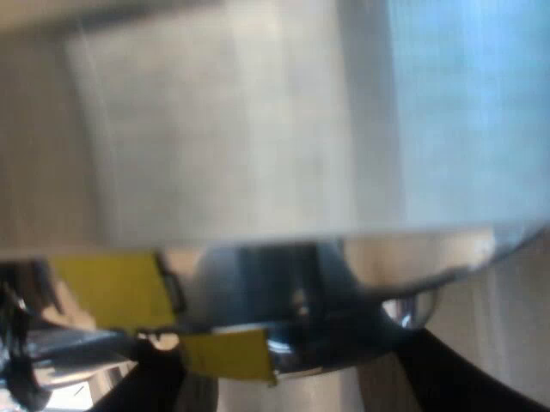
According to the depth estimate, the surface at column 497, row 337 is 6.2 inches from the camera.
